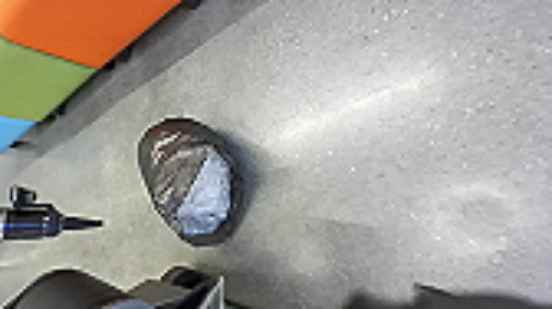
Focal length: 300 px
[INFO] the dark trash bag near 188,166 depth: 69 cm
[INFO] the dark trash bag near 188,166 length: 36 cm
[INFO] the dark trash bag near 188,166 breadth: 22 cm
